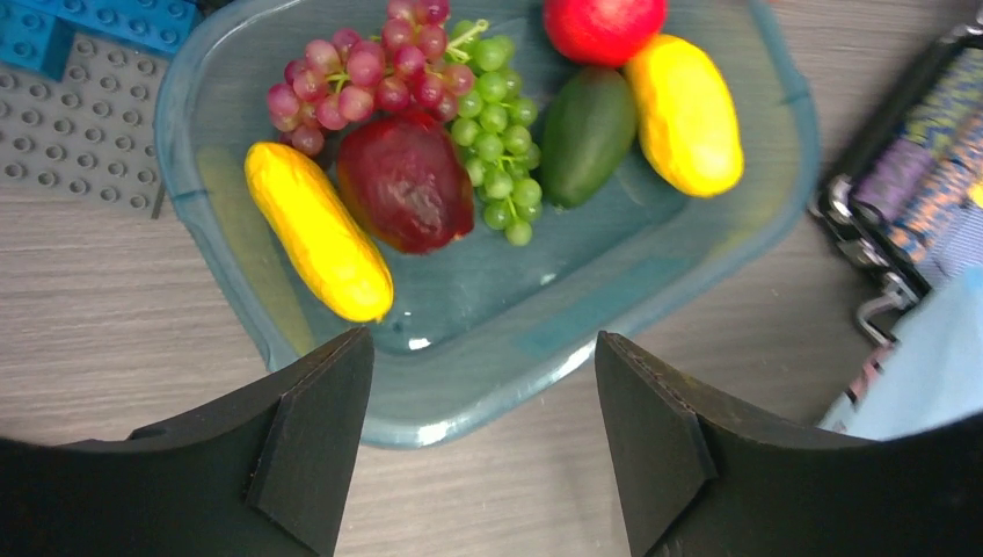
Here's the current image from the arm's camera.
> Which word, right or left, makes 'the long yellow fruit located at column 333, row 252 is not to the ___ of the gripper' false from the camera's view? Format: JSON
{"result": "left"}
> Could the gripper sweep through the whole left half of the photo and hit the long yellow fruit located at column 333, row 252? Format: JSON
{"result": "yes"}
